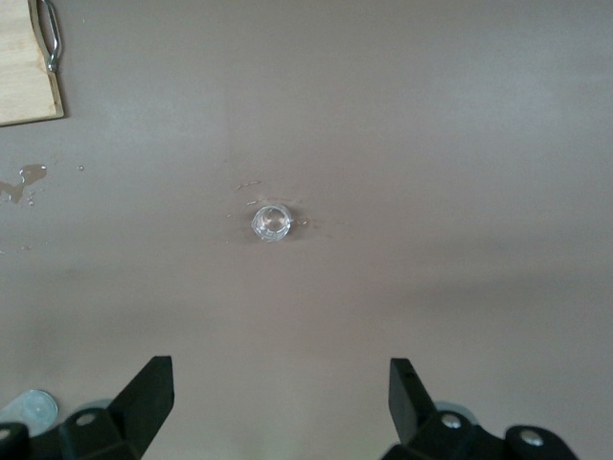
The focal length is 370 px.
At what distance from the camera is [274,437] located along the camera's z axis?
62.9cm

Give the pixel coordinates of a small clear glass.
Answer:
(271, 221)

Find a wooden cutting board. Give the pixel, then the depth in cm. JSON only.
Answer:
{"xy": [24, 77], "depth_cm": 51.3}

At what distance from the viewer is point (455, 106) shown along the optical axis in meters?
0.522

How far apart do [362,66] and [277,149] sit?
16.5 centimetres

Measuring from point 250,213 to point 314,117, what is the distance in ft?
0.553

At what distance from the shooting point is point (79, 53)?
0.522 meters

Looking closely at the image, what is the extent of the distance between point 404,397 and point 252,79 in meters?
0.494

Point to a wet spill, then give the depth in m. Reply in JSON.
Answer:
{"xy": [20, 182], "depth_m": 0.560}

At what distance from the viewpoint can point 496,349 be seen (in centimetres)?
58.7

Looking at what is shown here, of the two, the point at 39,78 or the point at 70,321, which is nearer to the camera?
the point at 39,78

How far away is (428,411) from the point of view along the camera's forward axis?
11.4 cm

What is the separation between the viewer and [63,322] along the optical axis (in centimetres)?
60.1

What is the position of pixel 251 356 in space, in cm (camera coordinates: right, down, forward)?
(-9.4, 20.4, 60.2)

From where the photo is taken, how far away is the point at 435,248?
1.837ft

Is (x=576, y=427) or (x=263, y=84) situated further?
(x=576, y=427)

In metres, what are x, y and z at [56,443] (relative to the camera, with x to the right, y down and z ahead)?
(-0.068, 0.057, 0.099)

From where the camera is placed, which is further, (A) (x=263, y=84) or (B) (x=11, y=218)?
(B) (x=11, y=218)

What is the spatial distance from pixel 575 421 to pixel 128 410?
2.440 feet

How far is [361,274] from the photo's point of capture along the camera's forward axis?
0.571 metres
